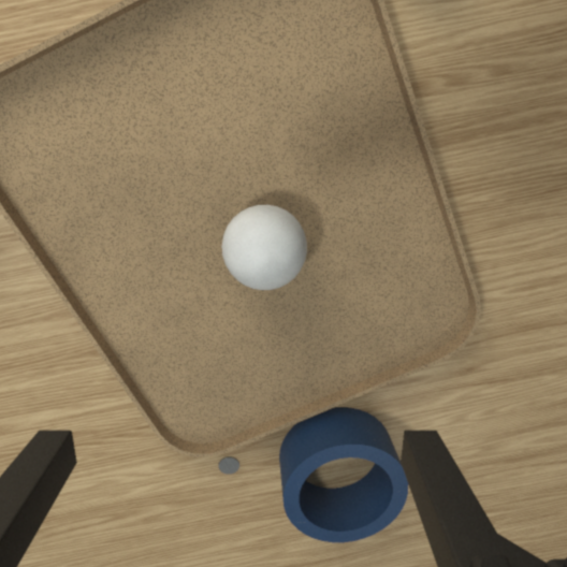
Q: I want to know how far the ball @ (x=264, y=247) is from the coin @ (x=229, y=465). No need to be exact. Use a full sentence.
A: Measured point to point, the ball @ (x=264, y=247) and the coin @ (x=229, y=465) are 22 cm apart.
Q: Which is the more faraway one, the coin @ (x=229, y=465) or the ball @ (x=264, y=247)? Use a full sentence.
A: When the coin @ (x=229, y=465) and the ball @ (x=264, y=247) are compared by camera distance, the farther is the coin.
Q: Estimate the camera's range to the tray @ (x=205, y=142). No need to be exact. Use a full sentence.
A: From the viewpoint of this photo, the tray @ (x=205, y=142) is 33 cm away.
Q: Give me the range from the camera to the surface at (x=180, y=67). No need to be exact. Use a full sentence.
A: The picture puts the surface at (x=180, y=67) at a depth of 31 cm.
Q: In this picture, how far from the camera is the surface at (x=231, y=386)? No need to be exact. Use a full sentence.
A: In camera coordinates, the surface at (x=231, y=386) has a depth of 40 cm.
